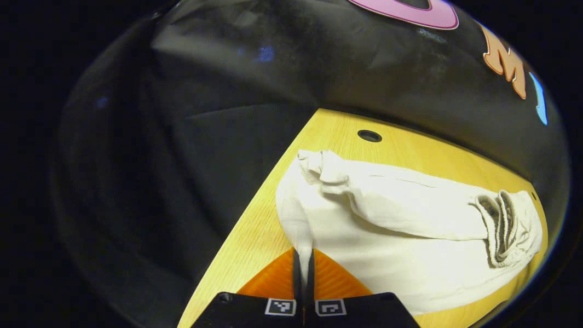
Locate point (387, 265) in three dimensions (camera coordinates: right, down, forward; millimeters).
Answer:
(88, 105, 119)

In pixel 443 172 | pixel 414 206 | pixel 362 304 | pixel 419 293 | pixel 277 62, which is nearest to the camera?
pixel 362 304

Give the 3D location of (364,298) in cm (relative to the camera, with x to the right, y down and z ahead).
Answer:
(3.5, 7.6, 5.7)

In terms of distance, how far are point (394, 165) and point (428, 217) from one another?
0.449ft

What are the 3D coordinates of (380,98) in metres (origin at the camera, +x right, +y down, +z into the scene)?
(0.212, -0.189, 0.364)

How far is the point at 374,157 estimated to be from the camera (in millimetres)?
293

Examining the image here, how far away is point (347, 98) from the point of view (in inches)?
15.81

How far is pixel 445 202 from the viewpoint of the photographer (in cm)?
17.7

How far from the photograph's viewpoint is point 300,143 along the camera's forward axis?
0.327 metres

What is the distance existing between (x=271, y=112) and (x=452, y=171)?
464 mm

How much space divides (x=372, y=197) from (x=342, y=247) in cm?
8.3

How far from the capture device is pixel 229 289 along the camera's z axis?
0.113 meters

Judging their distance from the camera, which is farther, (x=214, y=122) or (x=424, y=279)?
(x=214, y=122)

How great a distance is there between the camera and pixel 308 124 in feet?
1.288

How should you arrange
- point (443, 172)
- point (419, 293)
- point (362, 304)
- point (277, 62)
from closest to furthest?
point (362, 304)
point (419, 293)
point (443, 172)
point (277, 62)

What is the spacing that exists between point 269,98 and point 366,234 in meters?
0.395

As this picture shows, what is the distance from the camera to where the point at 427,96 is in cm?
30.1

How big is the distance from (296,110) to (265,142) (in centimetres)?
13.3

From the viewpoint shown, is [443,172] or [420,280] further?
[443,172]

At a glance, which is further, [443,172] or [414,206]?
[443,172]

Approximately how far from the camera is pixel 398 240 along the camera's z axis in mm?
140

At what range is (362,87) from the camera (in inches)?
14.11

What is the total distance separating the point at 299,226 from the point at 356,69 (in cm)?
38.0
